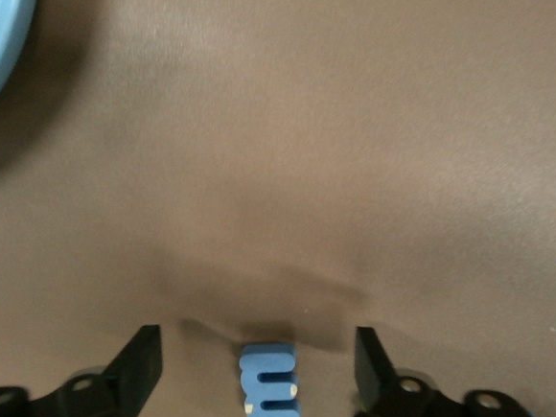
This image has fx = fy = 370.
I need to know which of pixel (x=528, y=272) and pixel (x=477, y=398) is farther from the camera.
pixel (x=528, y=272)
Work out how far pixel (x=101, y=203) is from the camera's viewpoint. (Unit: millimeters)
155 millimeters
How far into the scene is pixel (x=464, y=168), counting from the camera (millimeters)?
142 millimeters
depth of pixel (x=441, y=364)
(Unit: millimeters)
158 millimeters
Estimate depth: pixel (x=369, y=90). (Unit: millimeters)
139 millimeters
